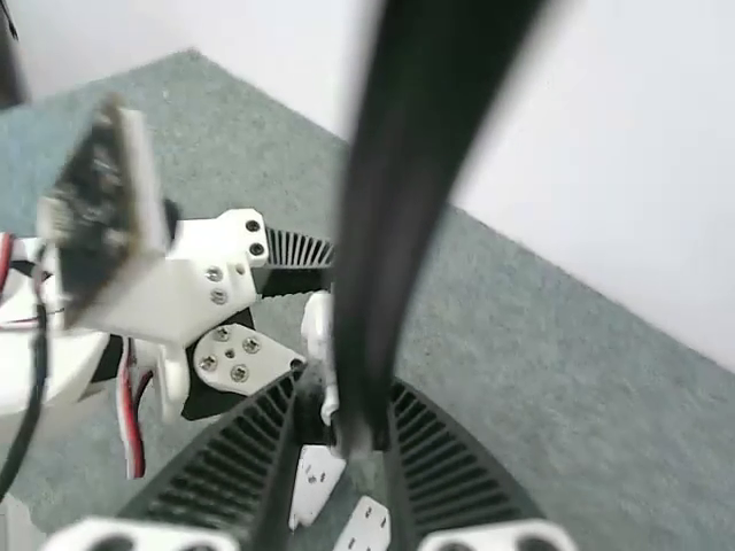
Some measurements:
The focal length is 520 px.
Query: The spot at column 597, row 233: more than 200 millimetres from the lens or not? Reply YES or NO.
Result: YES
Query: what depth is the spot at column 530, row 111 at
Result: About 499 millimetres
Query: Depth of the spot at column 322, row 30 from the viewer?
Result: About 577 millimetres
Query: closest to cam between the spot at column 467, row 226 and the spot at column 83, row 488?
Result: The spot at column 83, row 488
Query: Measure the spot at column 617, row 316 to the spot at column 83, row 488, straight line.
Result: About 475 millimetres
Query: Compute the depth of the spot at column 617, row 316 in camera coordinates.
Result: About 511 millimetres
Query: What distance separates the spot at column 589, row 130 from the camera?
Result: About 477 millimetres
